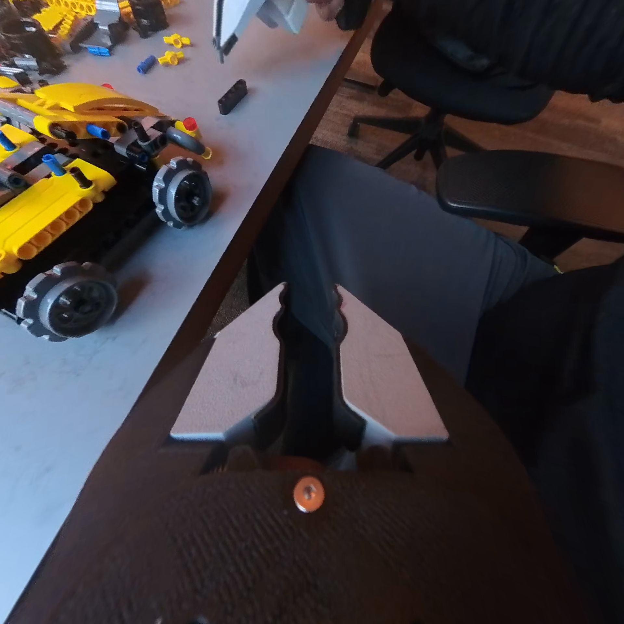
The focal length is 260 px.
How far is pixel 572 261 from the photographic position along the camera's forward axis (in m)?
1.012

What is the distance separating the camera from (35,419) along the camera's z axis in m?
0.122

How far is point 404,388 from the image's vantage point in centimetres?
7.6

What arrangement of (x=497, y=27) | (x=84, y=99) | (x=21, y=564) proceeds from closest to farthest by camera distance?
(x=21, y=564) < (x=84, y=99) < (x=497, y=27)

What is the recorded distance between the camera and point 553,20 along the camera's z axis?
0.663 feet

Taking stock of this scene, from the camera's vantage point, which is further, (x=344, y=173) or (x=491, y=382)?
(x=344, y=173)

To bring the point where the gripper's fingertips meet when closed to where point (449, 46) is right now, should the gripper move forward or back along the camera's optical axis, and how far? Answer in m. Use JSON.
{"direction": "forward", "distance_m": 0.493}

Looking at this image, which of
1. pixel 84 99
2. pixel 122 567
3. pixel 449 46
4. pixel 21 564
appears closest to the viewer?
pixel 122 567

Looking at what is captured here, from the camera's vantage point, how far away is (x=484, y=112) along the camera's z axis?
2.323ft

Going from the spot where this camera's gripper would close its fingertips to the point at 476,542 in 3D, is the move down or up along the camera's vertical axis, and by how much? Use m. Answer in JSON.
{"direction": "down", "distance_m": 0.054}

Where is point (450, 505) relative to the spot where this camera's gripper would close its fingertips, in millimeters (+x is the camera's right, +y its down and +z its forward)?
(26, 51, -104)

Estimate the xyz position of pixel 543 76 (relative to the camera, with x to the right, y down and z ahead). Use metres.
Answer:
(0.211, -0.214, 0.238)

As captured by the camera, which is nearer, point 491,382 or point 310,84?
point 491,382

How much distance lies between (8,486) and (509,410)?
25.9cm

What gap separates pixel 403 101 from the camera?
1336 mm

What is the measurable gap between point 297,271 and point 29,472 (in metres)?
0.229

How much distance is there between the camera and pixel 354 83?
1377 mm

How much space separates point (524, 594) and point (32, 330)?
0.558 feet

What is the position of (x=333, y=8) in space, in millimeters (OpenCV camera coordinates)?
(20, -280, 242)

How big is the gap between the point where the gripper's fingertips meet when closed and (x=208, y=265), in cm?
6.6

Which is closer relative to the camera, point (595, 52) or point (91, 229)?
point (91, 229)

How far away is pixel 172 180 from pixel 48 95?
0.066 m

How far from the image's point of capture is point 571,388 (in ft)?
0.447

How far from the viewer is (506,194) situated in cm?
25.7

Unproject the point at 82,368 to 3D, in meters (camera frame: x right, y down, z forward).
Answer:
(-0.116, 0.029, 0.133)

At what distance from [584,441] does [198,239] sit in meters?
0.231

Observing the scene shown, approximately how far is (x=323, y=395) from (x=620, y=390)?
0.226 meters
